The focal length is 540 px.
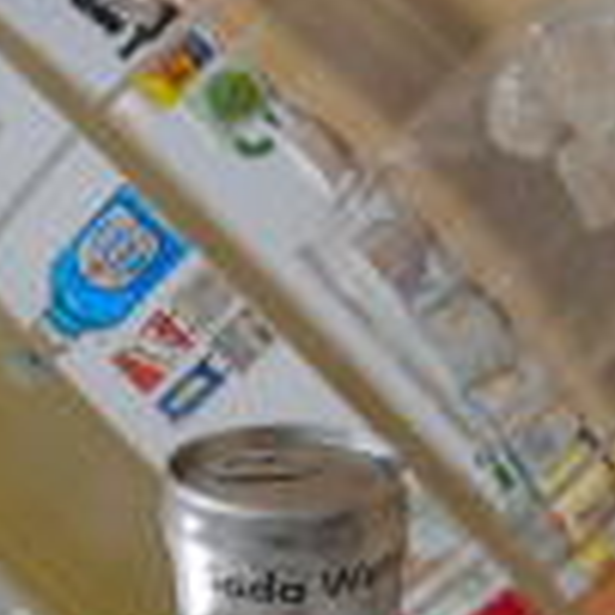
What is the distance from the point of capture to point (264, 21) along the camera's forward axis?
0.422 meters

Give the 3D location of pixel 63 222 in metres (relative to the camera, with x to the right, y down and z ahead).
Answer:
(-0.985, -0.371, 2.004)

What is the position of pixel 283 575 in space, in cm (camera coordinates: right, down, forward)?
(-0.4, 4.6, 8.4)

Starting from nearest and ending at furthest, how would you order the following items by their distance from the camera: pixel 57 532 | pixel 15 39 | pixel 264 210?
pixel 15 39 < pixel 57 532 < pixel 264 210

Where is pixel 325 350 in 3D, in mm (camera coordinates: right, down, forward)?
(6, 14, 180)

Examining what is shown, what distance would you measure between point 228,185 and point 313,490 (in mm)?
1995

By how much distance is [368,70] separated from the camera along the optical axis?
35.3 cm

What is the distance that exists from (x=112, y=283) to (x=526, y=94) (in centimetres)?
15.9

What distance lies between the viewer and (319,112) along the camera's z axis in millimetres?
553

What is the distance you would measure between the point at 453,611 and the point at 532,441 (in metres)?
1.136

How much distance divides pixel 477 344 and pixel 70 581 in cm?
22.8

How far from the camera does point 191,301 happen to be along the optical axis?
6.633 ft

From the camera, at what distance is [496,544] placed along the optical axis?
0.184 metres

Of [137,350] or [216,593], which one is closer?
[216,593]

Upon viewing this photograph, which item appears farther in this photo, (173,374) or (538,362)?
(173,374)

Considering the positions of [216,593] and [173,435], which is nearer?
[216,593]

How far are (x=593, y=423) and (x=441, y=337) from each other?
566mm

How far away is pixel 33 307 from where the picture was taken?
2025mm

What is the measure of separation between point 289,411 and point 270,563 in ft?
6.562

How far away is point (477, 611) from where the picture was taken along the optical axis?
23.5cm

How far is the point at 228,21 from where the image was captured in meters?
0.503

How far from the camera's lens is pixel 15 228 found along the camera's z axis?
2006 mm

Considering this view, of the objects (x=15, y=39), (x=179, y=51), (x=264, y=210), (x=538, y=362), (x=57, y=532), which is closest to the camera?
(x=538, y=362)
